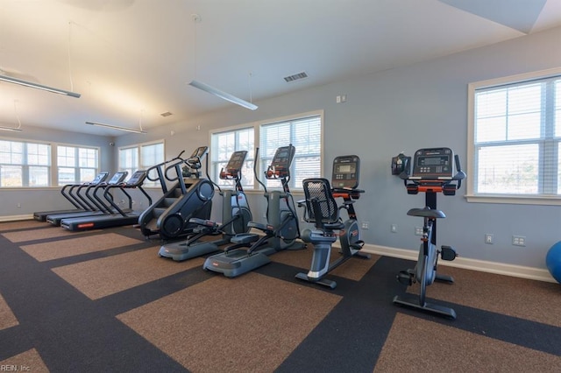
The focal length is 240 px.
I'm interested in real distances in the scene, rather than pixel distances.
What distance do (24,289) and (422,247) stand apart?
170 inches

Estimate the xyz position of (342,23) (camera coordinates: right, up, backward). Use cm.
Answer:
(80, 211, -315)

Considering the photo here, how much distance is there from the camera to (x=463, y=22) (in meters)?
2.97

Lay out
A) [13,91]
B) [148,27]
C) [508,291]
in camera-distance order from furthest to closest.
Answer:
[13,91] → [148,27] → [508,291]

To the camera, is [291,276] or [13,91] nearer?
[291,276]

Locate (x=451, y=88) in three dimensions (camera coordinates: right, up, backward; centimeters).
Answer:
(251, 143, -357)

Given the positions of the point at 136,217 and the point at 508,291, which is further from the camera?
the point at 136,217

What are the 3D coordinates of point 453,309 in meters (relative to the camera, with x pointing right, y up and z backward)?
(1.66, -1.18, -2.34)

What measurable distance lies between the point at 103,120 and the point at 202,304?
25.3ft

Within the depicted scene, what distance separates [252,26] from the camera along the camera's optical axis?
3.32 m

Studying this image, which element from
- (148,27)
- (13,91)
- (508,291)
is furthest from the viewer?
(13,91)

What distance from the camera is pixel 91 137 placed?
9.45 meters

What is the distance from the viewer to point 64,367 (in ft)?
5.15

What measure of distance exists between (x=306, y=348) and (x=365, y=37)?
375 centimetres

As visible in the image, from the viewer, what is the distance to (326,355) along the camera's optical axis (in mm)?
1713

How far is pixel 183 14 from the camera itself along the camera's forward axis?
10.4 ft

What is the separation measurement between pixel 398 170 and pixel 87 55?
5.56 metres

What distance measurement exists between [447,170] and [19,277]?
5.21m

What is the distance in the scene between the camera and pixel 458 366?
63.4 inches

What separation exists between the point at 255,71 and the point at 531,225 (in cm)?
466

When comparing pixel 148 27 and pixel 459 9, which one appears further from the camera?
pixel 148 27

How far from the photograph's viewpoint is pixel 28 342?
1.81 meters

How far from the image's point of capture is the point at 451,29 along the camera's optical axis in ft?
10.2
